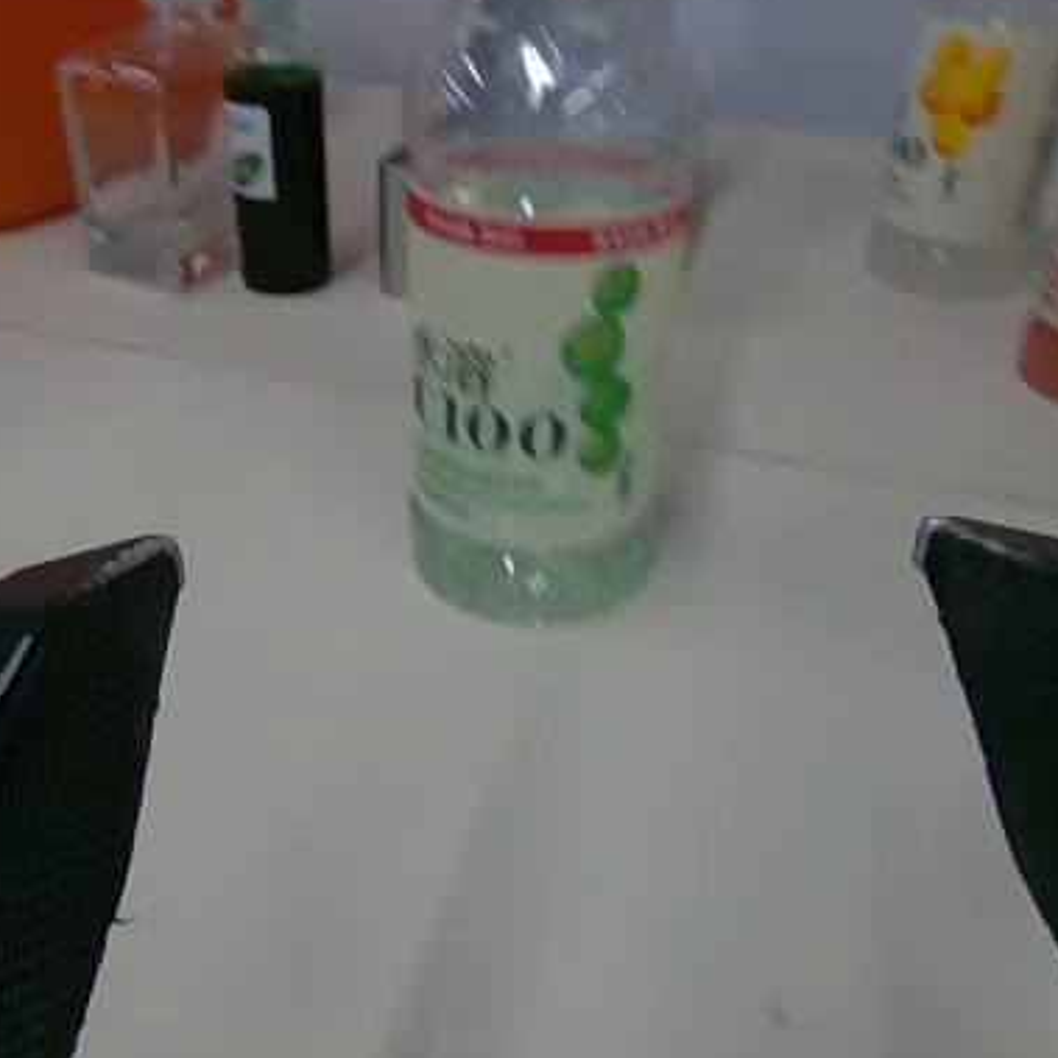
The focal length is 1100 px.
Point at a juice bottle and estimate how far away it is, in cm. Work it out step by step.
Position in the image: (548, 355)
Edge pixels: (404, 217), (695, 226)
Size in the image = √((695 - 404)² + (226 - 217)²) = 291 px
Physical size ≈ 6.4 cm
Depth = focal length × physical size / size in the image = 1100 × 6.4 / 291 = 24.2 cm
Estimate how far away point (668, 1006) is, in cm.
18.8
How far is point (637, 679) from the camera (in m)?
0.257
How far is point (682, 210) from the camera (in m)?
0.238
